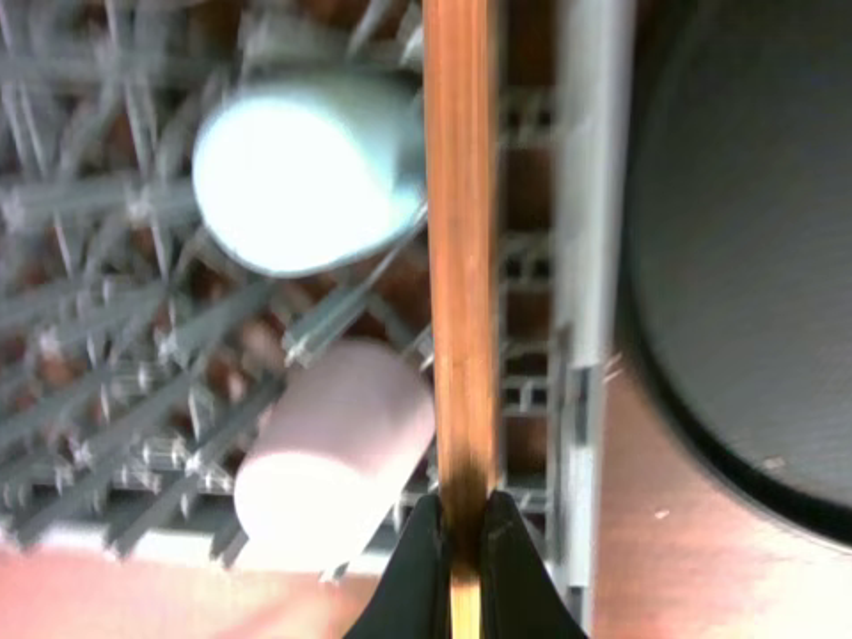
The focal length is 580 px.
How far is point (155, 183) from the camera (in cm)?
27.9
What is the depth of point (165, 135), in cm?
27.6
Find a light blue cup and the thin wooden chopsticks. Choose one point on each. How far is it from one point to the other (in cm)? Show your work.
Light blue cup: pixel (302, 169), depth: about 17.3 cm
Thin wooden chopsticks: pixel (457, 268), depth: about 8.4 cm
Difference in the image plane: about 6.2 cm
Depth difference = 17.3 - 8.4 = 8.9 cm
Total distance = sqrt(difference in the image plane^2 + depth difference^2) = sqrt(6.2^2 + 8.9^2) = 10.8 cm
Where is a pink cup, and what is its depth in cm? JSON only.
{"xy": [338, 453], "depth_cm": 21.6}
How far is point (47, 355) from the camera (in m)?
0.328
